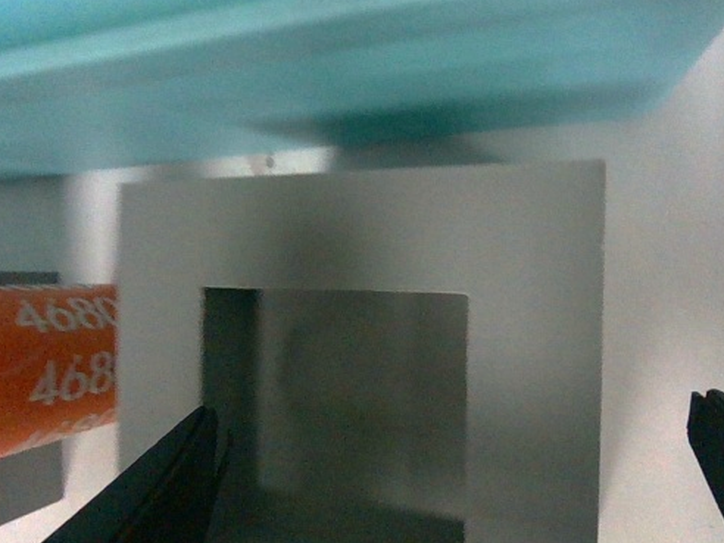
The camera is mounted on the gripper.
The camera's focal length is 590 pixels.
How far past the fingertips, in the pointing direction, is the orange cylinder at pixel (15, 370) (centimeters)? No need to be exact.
Close to 4 cm.
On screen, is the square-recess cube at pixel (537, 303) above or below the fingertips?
In the photo, the square-recess cube at pixel (537, 303) is above the fingertips.
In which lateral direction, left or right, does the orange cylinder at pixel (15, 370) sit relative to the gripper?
Confirmed: left.
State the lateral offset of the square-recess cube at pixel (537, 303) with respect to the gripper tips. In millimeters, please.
17 mm right to line up with the square-recess cube at pixel (537, 303).
